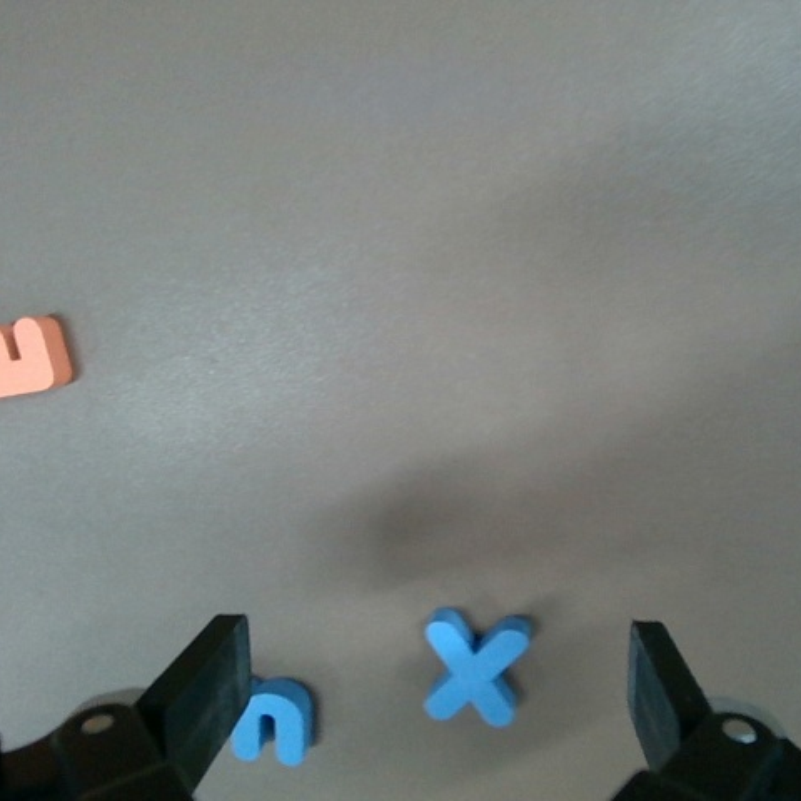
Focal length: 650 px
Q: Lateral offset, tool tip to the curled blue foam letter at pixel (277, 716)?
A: 51 millimeters left
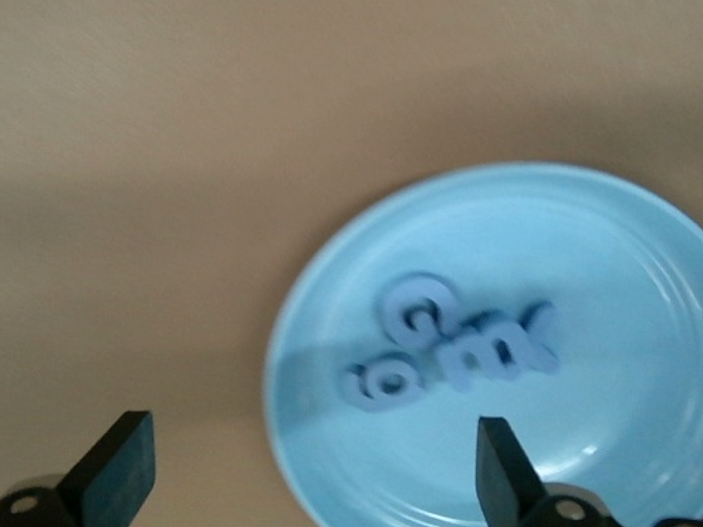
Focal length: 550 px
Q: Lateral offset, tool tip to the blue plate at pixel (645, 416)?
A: 140 millimeters right
